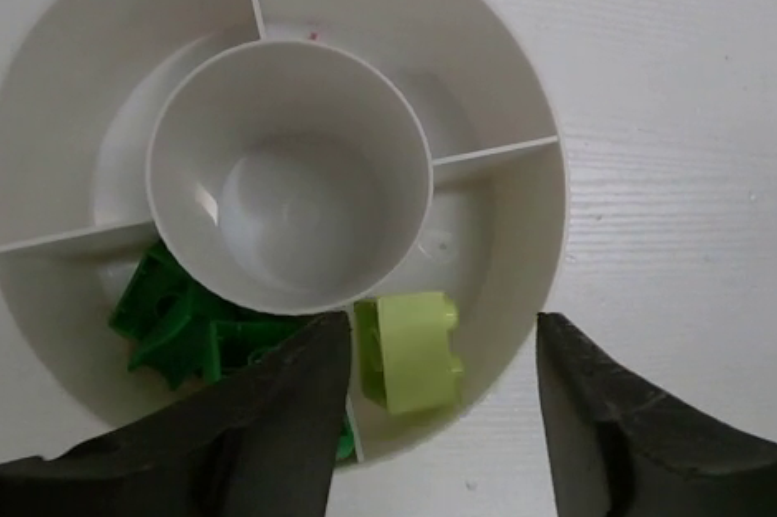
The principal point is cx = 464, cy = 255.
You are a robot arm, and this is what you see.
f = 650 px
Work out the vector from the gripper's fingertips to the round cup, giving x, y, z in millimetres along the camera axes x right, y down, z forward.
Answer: (-56, -42, 83)
